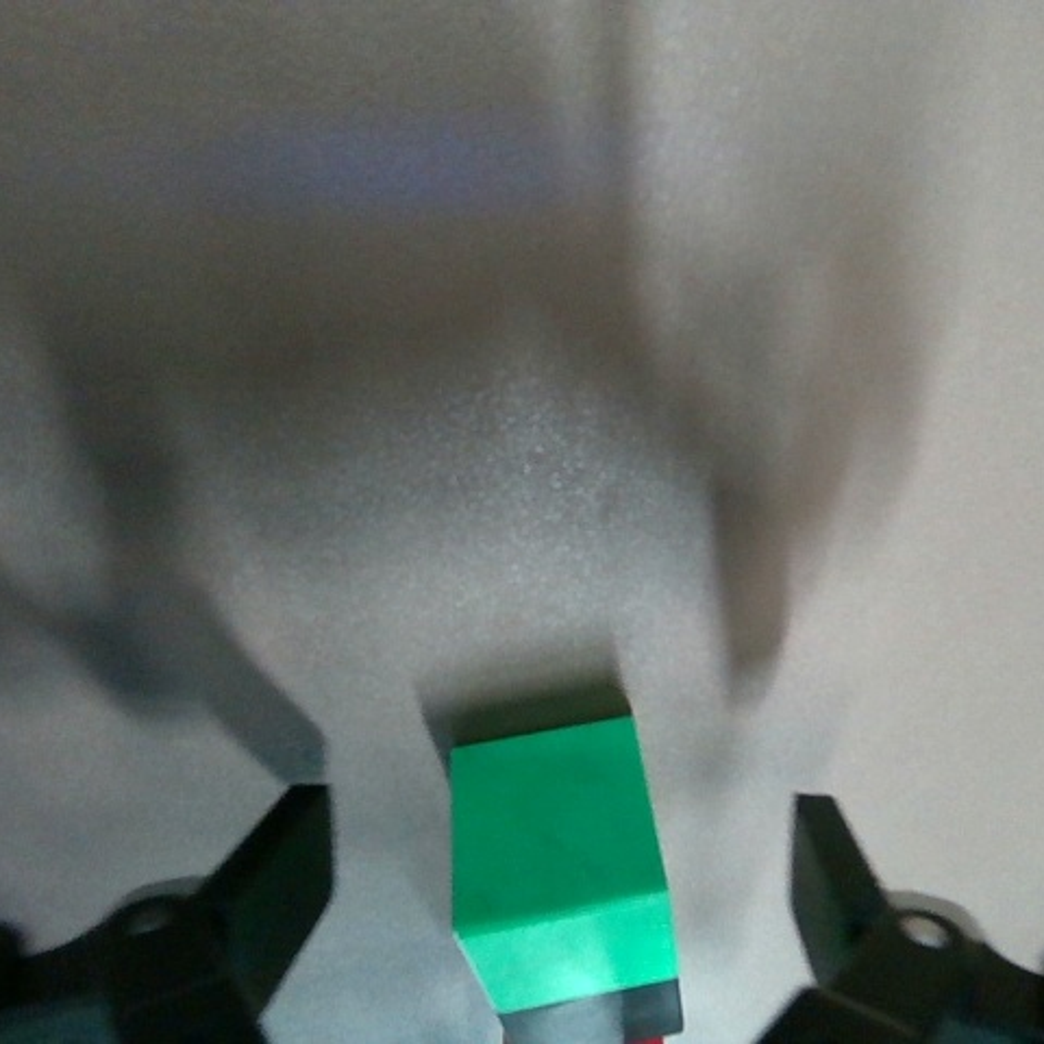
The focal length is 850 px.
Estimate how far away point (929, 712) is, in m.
0.17
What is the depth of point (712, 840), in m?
0.19
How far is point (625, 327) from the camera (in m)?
0.10
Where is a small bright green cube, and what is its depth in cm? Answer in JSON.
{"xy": [562, 912], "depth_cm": 12.8}
